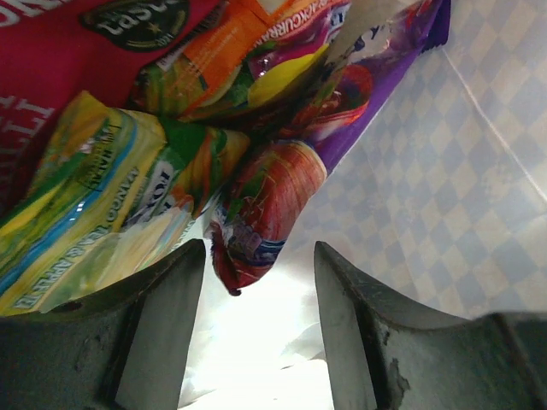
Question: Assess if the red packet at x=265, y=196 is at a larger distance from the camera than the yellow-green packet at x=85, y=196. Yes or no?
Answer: yes

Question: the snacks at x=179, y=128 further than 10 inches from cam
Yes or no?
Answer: no

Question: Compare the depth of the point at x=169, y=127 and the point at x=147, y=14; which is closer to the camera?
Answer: the point at x=147, y=14

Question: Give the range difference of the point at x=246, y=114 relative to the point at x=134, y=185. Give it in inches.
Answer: ~1.8 inches

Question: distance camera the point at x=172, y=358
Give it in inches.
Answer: ~4.4 inches

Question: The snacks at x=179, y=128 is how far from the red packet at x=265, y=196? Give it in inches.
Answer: ~1.8 inches

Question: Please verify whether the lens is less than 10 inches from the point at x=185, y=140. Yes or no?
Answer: yes

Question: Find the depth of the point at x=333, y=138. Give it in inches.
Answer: ~5.5 inches

